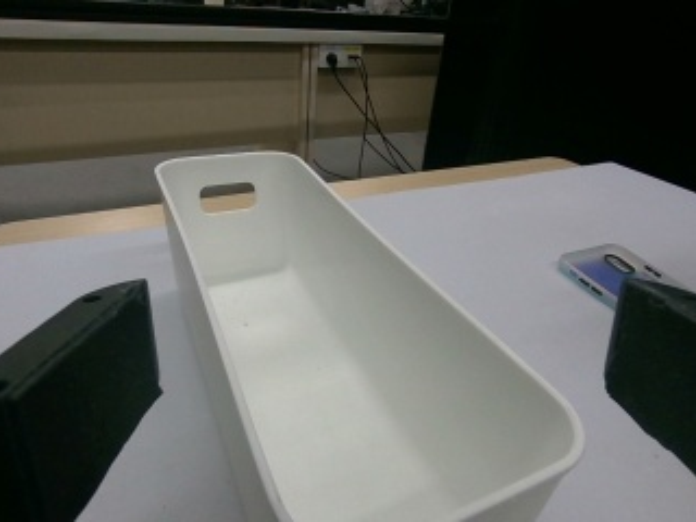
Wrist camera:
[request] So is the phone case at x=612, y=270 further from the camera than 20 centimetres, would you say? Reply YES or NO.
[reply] YES
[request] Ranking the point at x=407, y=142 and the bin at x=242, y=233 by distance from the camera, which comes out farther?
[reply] the point at x=407, y=142
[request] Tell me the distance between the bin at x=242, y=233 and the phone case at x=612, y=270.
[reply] around 31.3 centimetres
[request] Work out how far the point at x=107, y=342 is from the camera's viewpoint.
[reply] around 7.4 centimetres
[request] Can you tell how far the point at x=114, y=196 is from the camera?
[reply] around 206.5 centimetres
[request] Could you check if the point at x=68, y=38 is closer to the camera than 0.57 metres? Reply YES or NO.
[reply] NO
